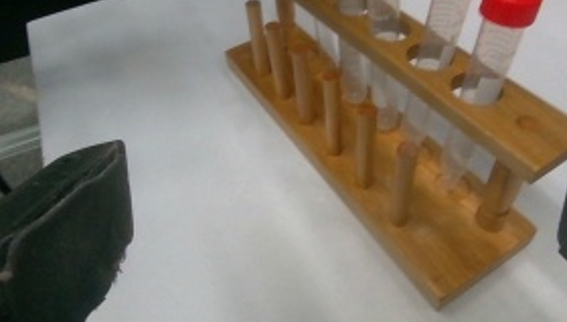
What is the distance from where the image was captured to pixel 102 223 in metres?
0.08

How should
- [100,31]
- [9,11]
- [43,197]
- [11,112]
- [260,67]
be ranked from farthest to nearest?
[11,112]
[9,11]
[100,31]
[260,67]
[43,197]

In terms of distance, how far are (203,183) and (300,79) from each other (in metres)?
0.09

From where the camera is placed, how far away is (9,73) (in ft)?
4.85

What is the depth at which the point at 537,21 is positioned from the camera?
363 millimetres

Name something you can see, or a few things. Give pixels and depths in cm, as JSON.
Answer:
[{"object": "rack", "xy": [438, 225], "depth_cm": 22.9}]

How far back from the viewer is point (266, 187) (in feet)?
0.90

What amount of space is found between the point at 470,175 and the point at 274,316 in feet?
0.43

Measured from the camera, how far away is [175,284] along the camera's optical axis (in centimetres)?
23.9

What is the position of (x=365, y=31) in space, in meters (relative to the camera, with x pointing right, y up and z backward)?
(0.043, 0.069, -0.228)

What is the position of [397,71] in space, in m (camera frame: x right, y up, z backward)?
(0.055, 0.043, -0.209)

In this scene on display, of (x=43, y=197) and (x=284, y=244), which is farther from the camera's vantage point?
(x=284, y=244)

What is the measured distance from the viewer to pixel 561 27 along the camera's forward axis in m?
0.35

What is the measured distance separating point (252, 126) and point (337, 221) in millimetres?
98

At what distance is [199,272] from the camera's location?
9.54 inches

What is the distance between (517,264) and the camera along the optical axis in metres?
0.23

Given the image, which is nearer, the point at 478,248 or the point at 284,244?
the point at 478,248

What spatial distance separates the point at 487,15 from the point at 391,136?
0.381 ft
